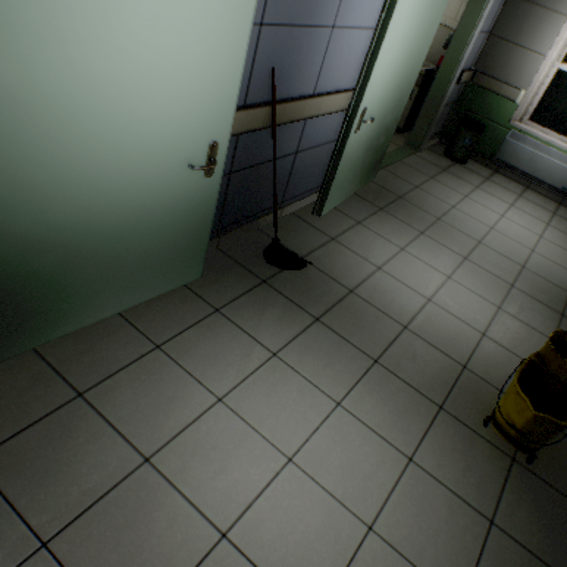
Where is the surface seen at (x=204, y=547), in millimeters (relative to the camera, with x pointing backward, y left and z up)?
(-2057, 329, -1123)

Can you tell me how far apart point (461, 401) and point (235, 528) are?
1710 millimetres

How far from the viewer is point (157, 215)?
263 centimetres

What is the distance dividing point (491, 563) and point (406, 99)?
4.14 meters

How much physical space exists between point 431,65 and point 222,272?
204 inches

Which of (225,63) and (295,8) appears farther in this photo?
(295,8)

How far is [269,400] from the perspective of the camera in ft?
8.90

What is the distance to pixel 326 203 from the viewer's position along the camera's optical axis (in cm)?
434

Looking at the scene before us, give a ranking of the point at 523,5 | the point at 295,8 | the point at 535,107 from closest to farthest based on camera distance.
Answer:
1. the point at 295,8
2. the point at 523,5
3. the point at 535,107

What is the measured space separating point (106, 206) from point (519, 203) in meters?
5.58

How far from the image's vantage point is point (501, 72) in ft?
20.8

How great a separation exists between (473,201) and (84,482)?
5.22 m

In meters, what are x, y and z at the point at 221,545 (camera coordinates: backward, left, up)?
(-2.08, 0.26, -1.13)

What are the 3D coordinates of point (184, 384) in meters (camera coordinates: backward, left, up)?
(-2.66, 0.54, -0.56)

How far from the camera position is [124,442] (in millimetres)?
2319

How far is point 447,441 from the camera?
2804mm

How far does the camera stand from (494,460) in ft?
9.13

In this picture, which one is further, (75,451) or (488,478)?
(488,478)

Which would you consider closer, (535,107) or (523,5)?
(523,5)

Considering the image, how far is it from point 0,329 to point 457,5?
22.5 ft

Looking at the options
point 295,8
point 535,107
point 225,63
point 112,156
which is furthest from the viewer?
point 535,107

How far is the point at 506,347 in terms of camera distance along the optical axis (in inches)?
144

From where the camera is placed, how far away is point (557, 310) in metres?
4.28
